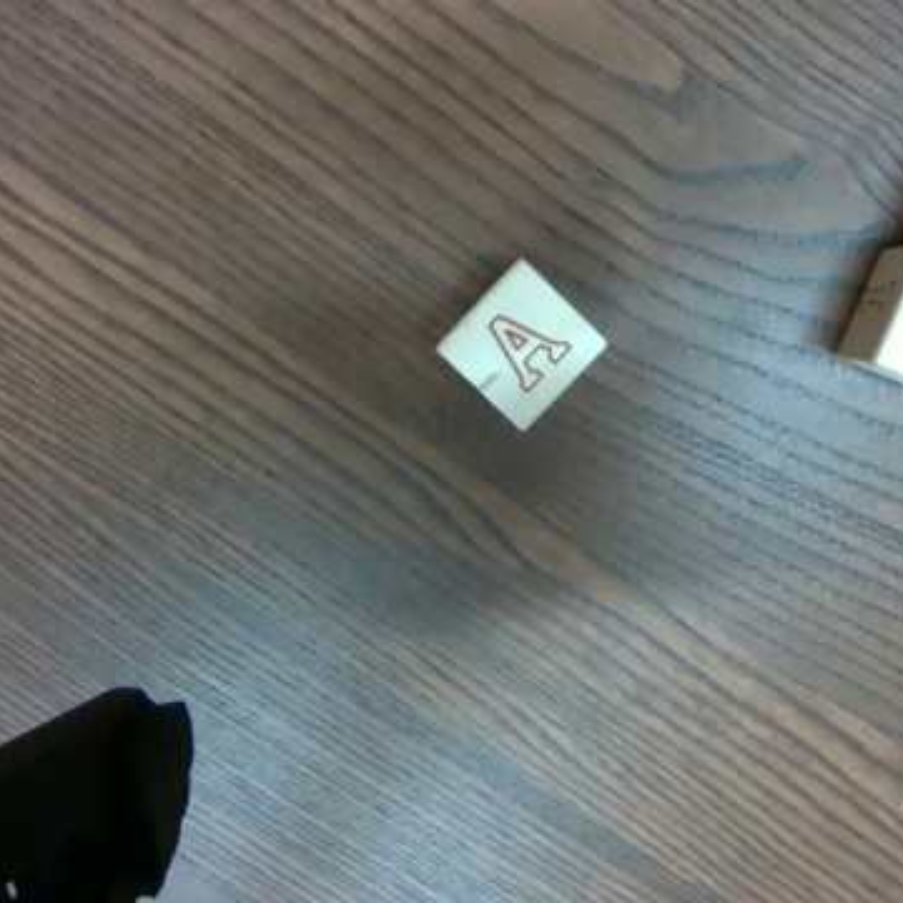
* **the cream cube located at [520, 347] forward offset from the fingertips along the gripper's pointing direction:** 11 centimeters
